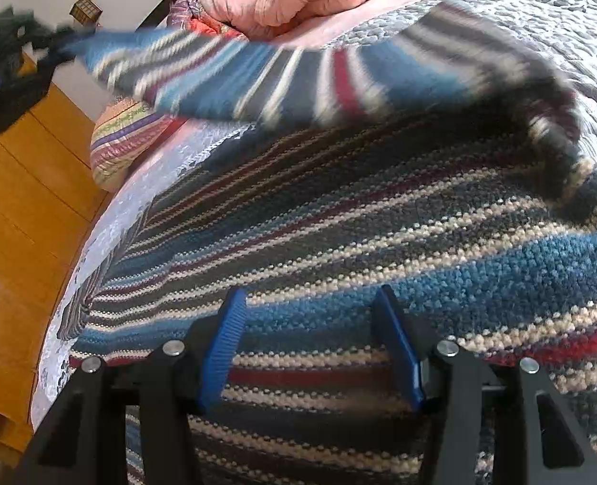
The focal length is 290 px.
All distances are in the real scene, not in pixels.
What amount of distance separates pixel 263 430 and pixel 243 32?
994mm

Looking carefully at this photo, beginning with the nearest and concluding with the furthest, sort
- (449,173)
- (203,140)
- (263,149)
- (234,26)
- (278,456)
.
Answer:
1. (278,456)
2. (449,173)
3. (263,149)
4. (203,140)
5. (234,26)

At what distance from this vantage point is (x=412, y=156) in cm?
15.3

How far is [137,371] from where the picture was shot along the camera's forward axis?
0.231 ft

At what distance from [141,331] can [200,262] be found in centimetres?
9.5

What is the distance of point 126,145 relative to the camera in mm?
703

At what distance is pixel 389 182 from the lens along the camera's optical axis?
0.508ft

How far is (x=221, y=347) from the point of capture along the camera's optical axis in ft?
0.29

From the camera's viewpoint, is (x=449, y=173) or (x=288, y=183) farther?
(x=288, y=183)

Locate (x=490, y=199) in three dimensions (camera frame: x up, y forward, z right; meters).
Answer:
(0.018, 0.107, 0.084)

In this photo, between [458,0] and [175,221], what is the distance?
47.7 cm

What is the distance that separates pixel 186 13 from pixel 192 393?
3.286 feet

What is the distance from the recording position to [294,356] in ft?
0.44

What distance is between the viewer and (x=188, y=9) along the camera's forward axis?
65.3 cm

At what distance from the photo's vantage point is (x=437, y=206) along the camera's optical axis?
12.6 cm

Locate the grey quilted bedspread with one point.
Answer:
(595, 51)

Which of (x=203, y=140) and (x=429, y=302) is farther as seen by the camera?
(x=203, y=140)

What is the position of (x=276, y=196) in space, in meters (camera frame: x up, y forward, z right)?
(0.035, 0.220, -0.017)
